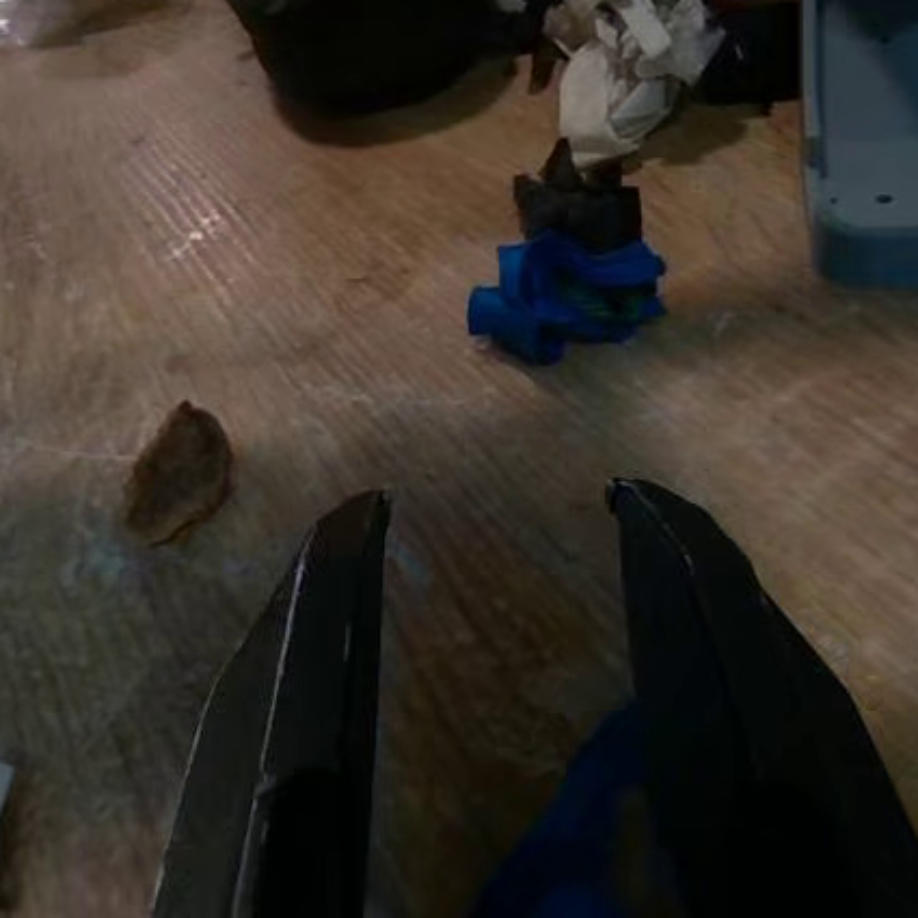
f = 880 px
Operator: Any idea how wide the small brown scrap is (centimetres)? A rough figure will do. Format: JSON
Robot: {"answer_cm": 2}
Operator: Now determine: the crumpled white paper or the small brown scrap, which is farther from the camera? Format: JSON
Robot: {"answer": "crumpled white paper"}
